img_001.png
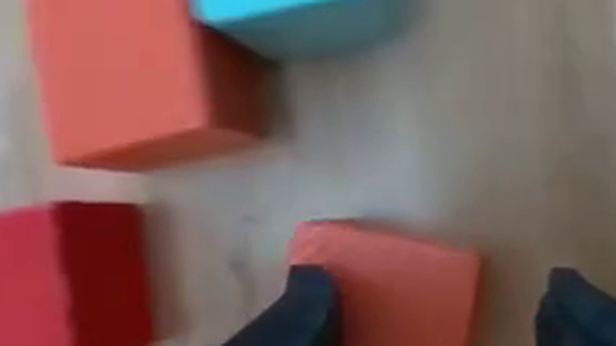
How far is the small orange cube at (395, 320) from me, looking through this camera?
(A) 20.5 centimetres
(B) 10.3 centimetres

B

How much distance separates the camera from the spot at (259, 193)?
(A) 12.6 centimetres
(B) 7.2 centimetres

A

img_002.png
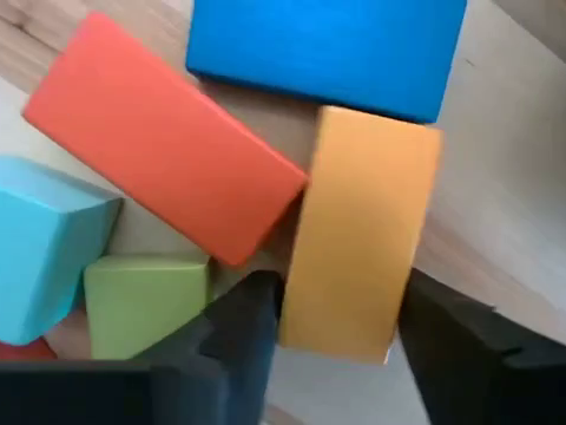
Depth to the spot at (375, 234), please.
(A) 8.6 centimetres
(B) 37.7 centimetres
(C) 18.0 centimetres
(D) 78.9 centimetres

A

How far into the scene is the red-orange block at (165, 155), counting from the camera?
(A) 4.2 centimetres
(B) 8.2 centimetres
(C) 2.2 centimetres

B

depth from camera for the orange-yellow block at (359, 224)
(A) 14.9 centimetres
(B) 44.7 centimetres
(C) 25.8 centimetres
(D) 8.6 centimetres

D

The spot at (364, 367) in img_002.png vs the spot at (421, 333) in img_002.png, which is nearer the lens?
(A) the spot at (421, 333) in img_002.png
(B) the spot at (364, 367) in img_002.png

A

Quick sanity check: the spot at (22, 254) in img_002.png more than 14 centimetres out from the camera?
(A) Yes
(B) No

B

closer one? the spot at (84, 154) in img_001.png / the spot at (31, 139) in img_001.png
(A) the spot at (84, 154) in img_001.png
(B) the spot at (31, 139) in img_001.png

A

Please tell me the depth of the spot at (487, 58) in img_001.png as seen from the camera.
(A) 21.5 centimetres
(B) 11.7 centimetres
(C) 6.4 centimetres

B

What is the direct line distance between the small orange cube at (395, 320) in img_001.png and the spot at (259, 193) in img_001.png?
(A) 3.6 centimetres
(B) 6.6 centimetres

A

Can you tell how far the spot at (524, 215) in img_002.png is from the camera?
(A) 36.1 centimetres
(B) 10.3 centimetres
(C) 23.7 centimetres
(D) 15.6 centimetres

B

